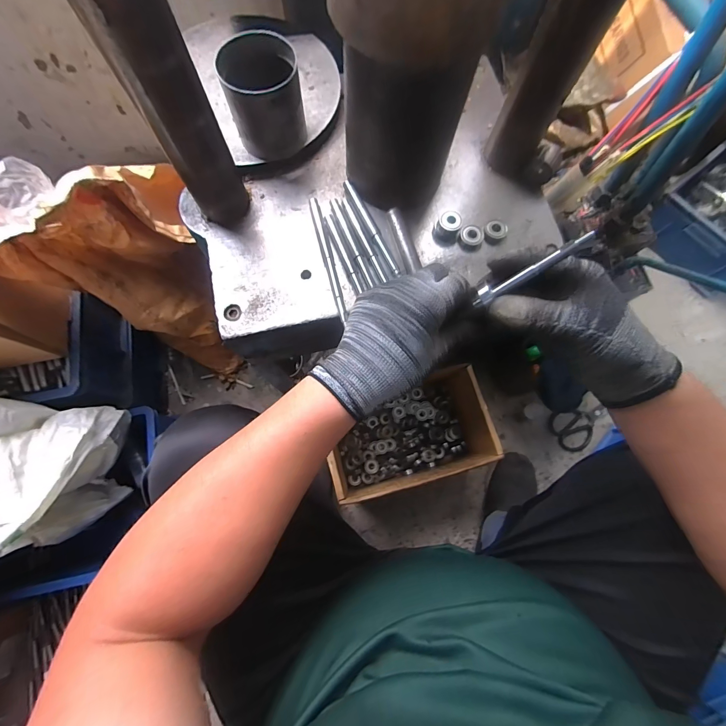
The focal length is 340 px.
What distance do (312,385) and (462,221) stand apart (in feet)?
1.066

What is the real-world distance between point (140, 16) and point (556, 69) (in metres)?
0.384

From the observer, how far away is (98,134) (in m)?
0.870

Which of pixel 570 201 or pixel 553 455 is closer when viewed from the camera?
pixel 570 201

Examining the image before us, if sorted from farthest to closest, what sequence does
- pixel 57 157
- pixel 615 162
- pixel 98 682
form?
1. pixel 57 157
2. pixel 615 162
3. pixel 98 682

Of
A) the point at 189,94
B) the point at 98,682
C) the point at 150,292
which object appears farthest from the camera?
the point at 150,292

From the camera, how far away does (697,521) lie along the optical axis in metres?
0.293

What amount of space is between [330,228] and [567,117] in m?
0.482

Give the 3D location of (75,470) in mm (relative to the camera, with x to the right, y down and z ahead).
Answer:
(-451, 168, 539)

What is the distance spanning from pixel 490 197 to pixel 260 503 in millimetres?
475

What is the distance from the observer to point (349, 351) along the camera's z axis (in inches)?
11.39

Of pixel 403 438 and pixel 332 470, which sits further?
pixel 403 438

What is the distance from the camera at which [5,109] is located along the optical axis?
2.558 ft

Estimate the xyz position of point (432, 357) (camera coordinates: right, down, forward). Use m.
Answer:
(0.058, -0.005, 0.287)

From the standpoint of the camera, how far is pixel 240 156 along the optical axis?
45.1 centimetres

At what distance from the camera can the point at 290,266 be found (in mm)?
443

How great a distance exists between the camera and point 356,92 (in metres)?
0.340

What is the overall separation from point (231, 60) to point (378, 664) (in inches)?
23.75

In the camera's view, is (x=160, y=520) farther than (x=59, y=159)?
No

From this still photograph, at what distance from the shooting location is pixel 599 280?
10.90 inches

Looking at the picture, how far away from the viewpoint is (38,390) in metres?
0.552

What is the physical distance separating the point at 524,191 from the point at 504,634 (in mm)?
513

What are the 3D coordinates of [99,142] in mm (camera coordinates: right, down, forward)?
(-677, -566, 882)
